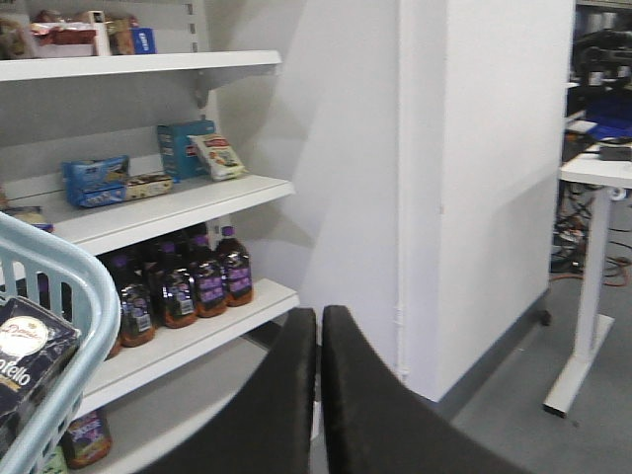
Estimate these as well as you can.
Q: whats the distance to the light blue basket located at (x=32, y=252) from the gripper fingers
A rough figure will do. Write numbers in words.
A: Eleven inches.
